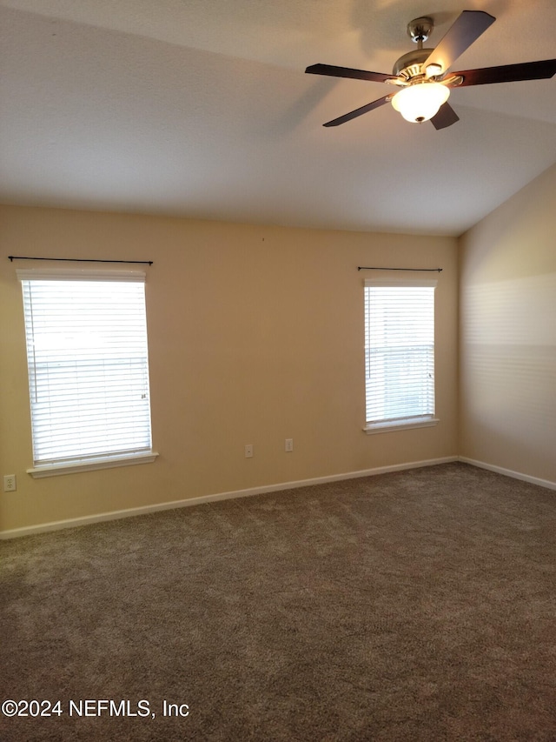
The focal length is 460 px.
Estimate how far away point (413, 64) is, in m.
1.88
